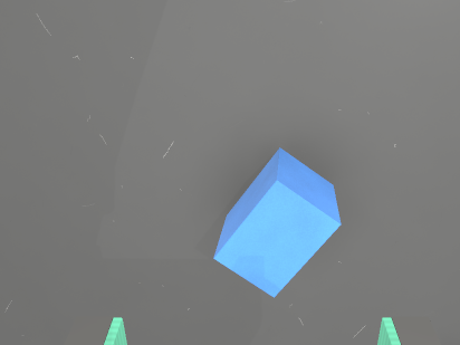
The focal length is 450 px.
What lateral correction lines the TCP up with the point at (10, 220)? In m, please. 0.16 metres to the left
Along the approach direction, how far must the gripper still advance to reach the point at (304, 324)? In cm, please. 14 centimetres
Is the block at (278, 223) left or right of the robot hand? right
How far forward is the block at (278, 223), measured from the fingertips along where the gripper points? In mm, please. 106 millimetres
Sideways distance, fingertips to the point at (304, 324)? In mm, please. 35 millimetres to the right
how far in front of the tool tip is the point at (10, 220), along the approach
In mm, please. 166 millimetres
